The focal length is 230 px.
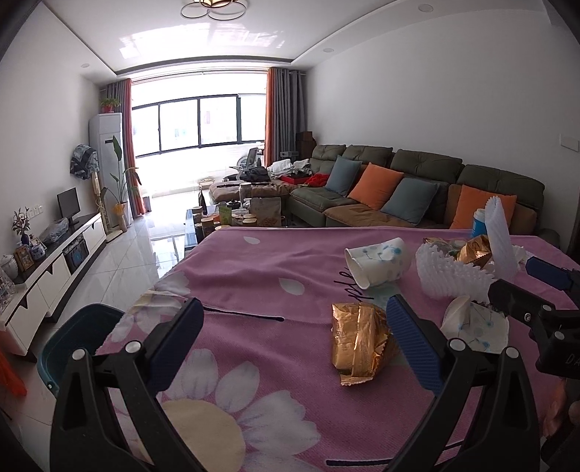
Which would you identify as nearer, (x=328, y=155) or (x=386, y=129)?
(x=386, y=129)

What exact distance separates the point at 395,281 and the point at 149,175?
462.9cm

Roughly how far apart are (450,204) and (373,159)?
3.288 ft

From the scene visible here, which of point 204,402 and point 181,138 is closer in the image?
point 204,402

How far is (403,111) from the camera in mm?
1822

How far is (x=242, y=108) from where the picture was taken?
3950mm

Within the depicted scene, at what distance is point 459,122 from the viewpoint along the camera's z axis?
1296mm

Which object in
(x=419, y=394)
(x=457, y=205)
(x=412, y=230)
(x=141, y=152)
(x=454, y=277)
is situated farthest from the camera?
(x=141, y=152)

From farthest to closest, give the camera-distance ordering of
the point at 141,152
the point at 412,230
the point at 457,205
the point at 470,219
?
the point at 141,152
the point at 457,205
the point at 470,219
the point at 412,230

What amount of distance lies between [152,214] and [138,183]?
56.5cm

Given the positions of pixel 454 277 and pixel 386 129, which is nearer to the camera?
pixel 454 277

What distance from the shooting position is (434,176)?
148.8cm

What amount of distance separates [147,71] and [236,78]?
1733mm

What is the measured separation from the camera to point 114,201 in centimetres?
244.9

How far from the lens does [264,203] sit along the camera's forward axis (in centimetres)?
119.8

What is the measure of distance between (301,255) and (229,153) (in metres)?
4.409

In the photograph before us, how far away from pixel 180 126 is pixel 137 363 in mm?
4583

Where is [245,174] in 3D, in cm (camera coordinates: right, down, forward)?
(-62.1, -86.0, 306.0)

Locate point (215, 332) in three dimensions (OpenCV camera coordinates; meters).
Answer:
(-0.075, 0.096, 0.203)

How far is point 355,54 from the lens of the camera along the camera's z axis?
2156 mm

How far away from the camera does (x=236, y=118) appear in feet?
13.076

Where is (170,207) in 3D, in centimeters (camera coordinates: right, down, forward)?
(-204.8, -48.9, 350.0)

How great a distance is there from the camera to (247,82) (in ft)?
12.083
